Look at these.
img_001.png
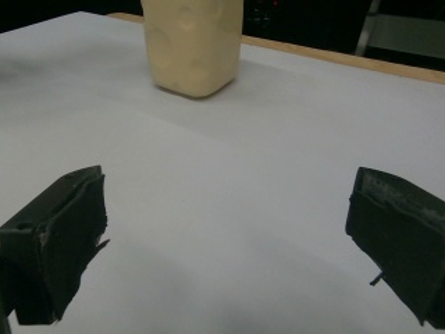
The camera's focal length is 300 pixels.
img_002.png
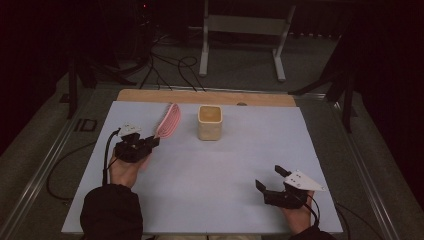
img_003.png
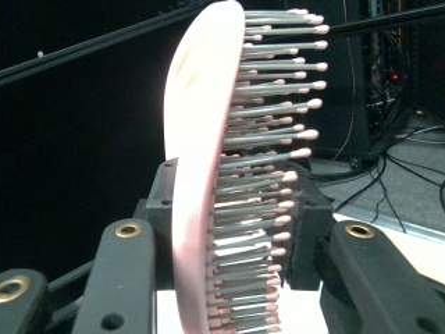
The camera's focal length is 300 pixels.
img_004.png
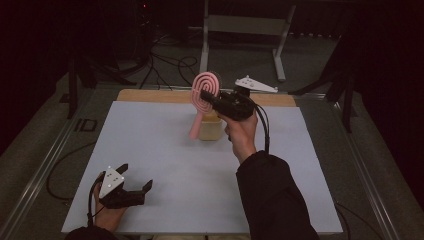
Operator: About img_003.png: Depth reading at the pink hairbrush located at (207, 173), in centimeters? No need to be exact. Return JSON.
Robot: {"value_cm": 7}
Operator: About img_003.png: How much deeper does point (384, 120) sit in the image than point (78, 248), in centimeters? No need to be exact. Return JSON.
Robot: {"value_cm": 52}
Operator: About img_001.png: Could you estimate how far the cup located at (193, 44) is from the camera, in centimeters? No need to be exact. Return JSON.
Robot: {"value_cm": 28}
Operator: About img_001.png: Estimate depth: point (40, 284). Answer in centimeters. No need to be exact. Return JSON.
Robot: {"value_cm": 6}
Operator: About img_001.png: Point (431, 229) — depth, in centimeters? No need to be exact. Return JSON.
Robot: {"value_cm": 7}
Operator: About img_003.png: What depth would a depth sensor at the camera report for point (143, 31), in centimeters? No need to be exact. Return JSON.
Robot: {"value_cm": 112}
